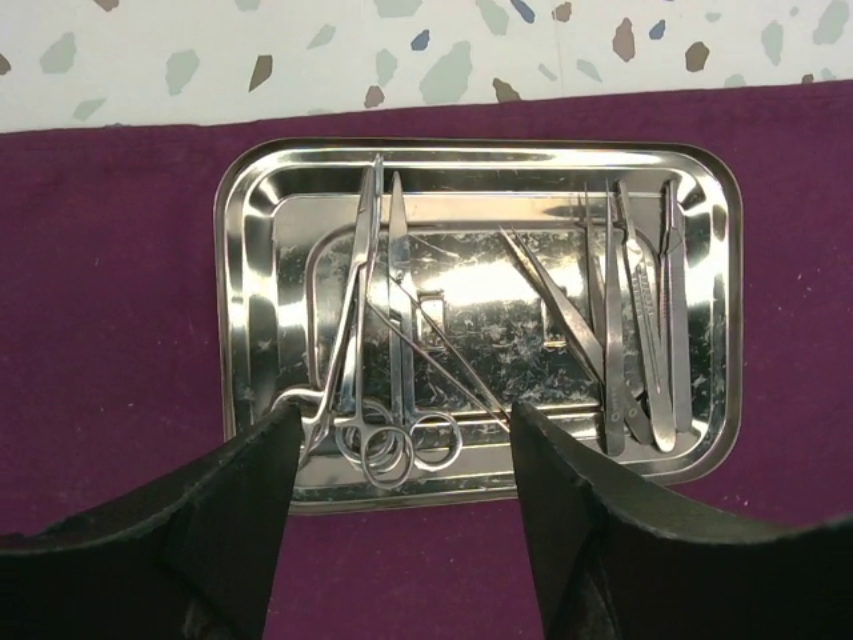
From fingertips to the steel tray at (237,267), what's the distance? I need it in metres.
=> Around 0.123 m to the steel tray at (237,267).
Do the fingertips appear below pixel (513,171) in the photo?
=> Yes.
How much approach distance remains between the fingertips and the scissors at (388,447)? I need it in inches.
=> 1.5 in.
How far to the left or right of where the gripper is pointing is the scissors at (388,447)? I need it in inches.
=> Roughly 0.5 in left for the scissors at (388,447).
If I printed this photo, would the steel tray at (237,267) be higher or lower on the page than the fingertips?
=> The steel tray at (237,267) is higher in the photo.
